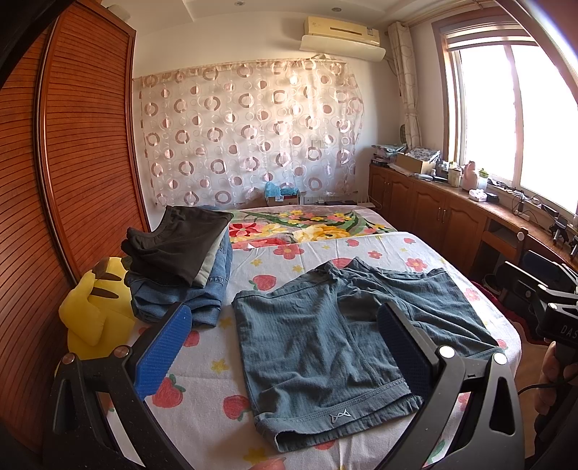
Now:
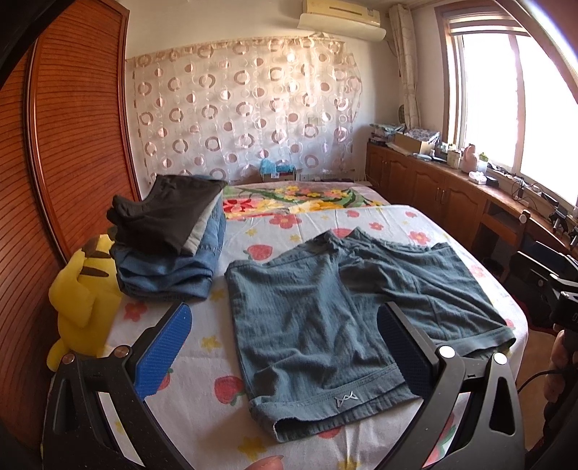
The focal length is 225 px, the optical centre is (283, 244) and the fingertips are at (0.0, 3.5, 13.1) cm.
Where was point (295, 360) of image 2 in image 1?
[295, 382]
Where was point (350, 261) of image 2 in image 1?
[348, 291]
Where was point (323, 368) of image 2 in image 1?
[320, 389]
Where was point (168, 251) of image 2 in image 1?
[180, 283]
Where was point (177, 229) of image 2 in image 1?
[188, 263]
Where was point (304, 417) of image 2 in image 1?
[302, 431]
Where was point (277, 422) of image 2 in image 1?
[278, 434]
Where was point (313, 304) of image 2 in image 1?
[313, 332]
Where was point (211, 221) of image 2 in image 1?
[219, 253]
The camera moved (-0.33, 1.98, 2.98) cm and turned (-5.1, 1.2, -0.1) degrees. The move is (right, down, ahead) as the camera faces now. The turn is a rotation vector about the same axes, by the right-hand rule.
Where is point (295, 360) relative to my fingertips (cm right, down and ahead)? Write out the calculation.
Match in image 1: (295, 382)
Lens distortion: too large to triangulate
Estimated depth ≈ 21.0 cm
Right of the camera ≈ 1.2 cm
Down from the camera ≈ 11.9 cm
From the fingertips = (right, down, depth) - fingertips = (1.2, 11.9, 21.0) - (0.0, 3.5, 13.1) = (1.2, 8.4, 7.9) cm
Would the fingertips close on that exact spot? no
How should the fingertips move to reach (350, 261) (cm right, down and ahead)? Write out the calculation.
Match in image 1: (348, 291)
Lens distortion: small
Corrected for the turn = (348, 291) rotated by (5.1, -1.2, 0.1) degrees = (342, 270)
Disparity in y = 270 - 261 = 9 px, too small to triangulate
Estimated depth ≈ 35.0 cm
Right of the camera ≈ 10.8 cm
Down from the camera ≈ 2.6 cm
From the fingertips = (right, down, depth) - fingertips = (10.8, 2.6, 35.0) - (0.0, 3.5, 13.1) = (10.8, -0.9, 21.9) cm
Would the fingertips close on that exact spot? no
